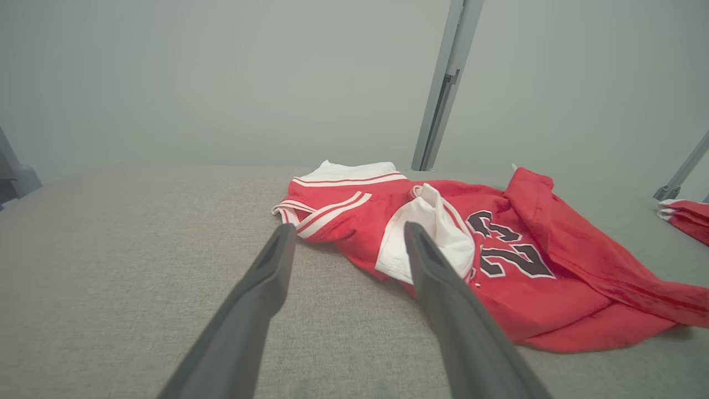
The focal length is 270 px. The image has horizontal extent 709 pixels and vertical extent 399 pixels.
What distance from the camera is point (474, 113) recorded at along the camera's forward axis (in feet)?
2.340

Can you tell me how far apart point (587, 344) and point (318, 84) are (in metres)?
0.616

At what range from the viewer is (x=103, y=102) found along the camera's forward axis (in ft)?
1.791

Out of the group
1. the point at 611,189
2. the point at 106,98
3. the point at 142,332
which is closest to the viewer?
the point at 142,332

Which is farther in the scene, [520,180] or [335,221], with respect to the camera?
[520,180]

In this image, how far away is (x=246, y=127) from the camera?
2.062 feet

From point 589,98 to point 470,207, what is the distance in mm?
735

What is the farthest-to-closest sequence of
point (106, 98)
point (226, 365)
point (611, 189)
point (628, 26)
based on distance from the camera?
point (628, 26) > point (106, 98) > point (611, 189) > point (226, 365)

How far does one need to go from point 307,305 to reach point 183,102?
1.916 feet

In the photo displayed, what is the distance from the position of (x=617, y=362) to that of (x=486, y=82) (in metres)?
0.659

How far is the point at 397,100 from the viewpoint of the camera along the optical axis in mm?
657

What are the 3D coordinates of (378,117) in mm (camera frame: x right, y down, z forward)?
(59, -233, 671)

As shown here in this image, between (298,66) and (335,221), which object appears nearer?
(335,221)

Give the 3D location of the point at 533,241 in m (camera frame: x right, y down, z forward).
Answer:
(0.187, 0.031, 0.280)

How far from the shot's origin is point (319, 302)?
0.683ft

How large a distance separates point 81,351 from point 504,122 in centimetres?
88.5

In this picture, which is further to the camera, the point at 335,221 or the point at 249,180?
the point at 249,180

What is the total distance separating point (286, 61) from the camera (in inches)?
22.35

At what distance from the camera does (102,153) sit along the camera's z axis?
1.974ft

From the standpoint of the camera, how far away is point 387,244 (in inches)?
8.71

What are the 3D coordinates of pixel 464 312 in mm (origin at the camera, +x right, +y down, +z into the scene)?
(27, 25, 67)

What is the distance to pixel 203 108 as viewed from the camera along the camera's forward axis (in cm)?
58.9

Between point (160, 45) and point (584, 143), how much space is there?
112.4 cm
